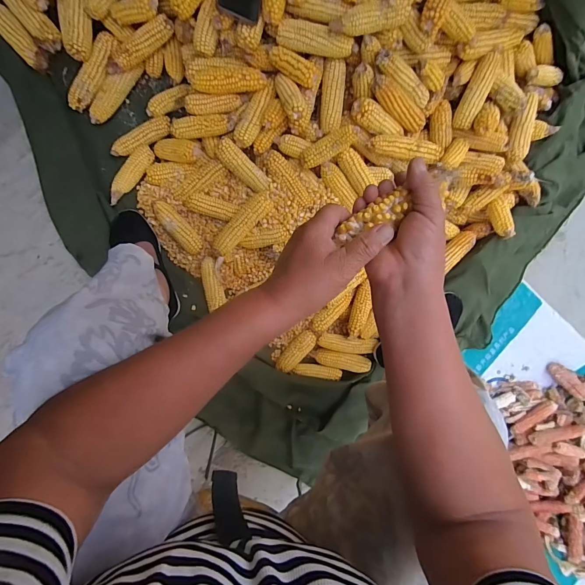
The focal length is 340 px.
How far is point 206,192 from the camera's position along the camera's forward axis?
73.4cm

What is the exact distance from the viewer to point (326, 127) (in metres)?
0.703

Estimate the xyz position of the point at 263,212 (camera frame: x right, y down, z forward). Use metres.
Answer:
(-0.060, -0.164, 0.695)

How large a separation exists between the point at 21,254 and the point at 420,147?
0.880m

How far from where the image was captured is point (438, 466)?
29.1 centimetres

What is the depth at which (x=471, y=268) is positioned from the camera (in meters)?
0.806

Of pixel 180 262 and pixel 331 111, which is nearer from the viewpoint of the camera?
pixel 331 111

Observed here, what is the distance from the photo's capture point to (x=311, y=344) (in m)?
0.802

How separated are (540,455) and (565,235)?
1.967 feet

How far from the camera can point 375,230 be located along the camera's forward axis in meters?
0.304

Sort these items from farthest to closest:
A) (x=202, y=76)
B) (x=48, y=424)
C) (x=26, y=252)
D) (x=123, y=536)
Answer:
(x=26, y=252), (x=202, y=76), (x=123, y=536), (x=48, y=424)

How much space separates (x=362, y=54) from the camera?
655 millimetres

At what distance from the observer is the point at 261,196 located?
2.266 ft

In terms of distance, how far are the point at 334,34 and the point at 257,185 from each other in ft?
0.991

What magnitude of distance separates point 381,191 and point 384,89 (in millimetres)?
431

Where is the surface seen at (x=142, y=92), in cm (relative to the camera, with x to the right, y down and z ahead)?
(-33.3, -44.6, 75.7)

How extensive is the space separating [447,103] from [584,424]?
88.2cm

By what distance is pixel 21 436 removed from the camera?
239 mm

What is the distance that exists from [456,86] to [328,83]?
0.957ft

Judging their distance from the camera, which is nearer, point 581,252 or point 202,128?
point 202,128

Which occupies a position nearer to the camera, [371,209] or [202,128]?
[371,209]

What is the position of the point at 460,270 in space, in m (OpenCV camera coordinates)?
(0.406, -0.052, 0.819)

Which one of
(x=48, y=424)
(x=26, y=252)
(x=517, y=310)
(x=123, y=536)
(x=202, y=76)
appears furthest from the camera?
(x=517, y=310)
